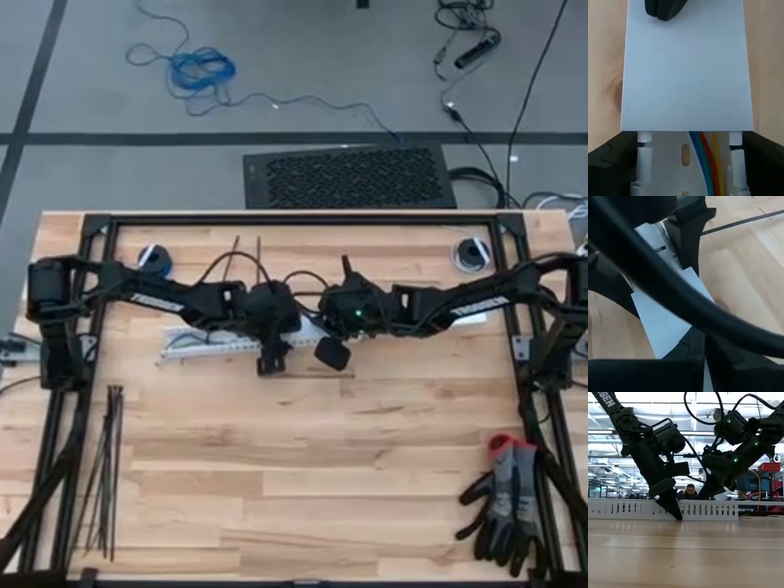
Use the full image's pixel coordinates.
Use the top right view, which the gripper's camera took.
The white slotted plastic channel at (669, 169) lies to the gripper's left.
